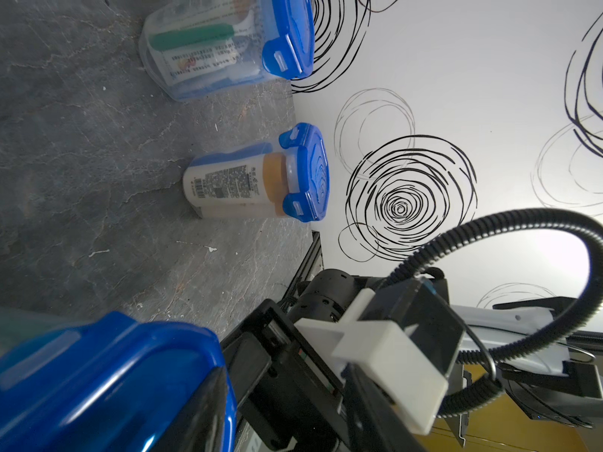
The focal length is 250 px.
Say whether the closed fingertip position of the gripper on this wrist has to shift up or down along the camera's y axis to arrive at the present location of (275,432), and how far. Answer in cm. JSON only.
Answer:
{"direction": "down", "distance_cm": 7.4}

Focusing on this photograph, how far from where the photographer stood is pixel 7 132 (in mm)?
139

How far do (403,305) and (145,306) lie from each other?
22.3 centimetres

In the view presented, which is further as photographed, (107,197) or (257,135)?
(257,135)

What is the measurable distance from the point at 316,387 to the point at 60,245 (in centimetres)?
19.0

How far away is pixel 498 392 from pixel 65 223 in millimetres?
283

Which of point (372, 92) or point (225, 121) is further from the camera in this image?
point (372, 92)

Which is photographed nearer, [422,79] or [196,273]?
[196,273]

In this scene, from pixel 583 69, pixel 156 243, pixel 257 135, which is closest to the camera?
pixel 156 243

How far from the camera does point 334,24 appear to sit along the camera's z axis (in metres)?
0.585

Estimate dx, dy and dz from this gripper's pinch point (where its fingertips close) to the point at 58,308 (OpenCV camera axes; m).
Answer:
(-0.159, 0.001, 0.065)

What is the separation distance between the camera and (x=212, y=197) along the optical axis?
0.261 metres

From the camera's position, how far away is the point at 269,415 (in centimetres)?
16.4

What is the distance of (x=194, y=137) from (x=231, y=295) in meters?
0.201

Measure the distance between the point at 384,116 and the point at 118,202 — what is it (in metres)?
0.594

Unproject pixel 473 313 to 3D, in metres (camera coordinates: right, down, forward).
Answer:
(0.185, 0.090, 0.288)

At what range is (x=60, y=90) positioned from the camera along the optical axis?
0.165 metres

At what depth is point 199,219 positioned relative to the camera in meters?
0.294

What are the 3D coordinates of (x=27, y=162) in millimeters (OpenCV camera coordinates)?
(-173, -37, 147)

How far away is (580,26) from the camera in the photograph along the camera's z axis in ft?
1.628

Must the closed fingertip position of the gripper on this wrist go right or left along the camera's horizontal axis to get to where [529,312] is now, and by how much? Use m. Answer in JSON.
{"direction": "right", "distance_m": 0.251}

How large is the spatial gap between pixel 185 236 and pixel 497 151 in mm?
666

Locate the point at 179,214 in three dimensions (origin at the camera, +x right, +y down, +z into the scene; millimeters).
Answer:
(-133, -11, 265)

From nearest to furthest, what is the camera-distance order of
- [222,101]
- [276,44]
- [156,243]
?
[276,44]
[156,243]
[222,101]

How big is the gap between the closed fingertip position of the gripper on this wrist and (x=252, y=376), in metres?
0.047

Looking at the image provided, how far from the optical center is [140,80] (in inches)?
8.86

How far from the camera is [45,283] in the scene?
153 mm
